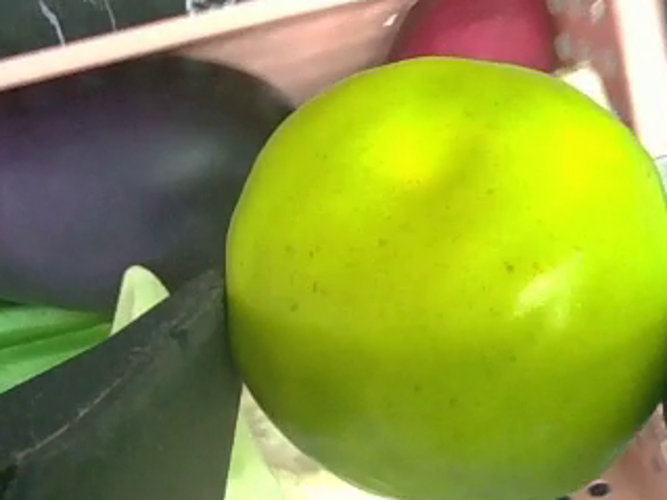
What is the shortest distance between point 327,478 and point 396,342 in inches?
4.25

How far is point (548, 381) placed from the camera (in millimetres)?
114

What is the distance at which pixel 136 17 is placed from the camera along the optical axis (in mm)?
295

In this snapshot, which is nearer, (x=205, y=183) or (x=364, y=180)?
(x=364, y=180)

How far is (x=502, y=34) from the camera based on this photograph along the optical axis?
0.255 metres

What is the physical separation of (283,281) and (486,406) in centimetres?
3.2

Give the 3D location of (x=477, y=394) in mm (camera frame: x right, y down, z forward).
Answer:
(18, 18, 114)

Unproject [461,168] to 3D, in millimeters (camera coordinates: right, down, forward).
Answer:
(17, -11, 116)

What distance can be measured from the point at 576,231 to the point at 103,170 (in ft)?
0.497

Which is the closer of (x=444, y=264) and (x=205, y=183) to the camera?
(x=444, y=264)

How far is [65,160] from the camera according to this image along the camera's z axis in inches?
9.31

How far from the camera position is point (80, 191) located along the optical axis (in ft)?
0.778

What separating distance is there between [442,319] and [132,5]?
0.214m

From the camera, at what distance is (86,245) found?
243 millimetres

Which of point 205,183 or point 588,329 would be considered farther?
point 205,183

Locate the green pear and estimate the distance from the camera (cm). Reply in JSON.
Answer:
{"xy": [454, 273], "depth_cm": 11.3}

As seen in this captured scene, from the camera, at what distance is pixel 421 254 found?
4.48 inches

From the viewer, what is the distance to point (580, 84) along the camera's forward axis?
0.812 ft
